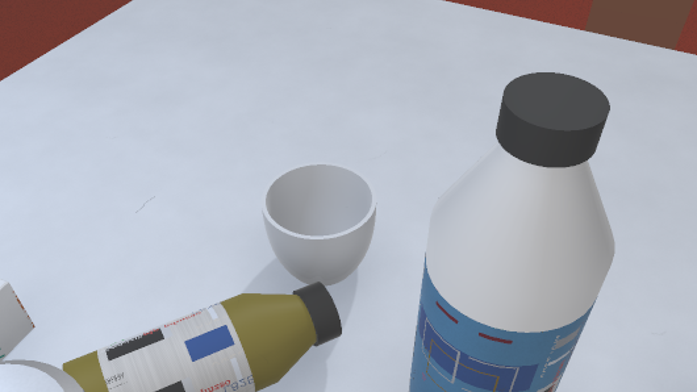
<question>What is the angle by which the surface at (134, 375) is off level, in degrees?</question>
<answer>22</answer>
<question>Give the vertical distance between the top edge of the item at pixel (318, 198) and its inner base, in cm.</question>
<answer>4.7</answer>
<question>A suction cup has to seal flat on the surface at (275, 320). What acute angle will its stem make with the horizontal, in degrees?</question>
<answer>58</answer>
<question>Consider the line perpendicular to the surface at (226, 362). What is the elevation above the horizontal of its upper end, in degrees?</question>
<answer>43</answer>
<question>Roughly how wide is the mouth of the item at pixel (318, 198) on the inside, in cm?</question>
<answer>5.7</answer>
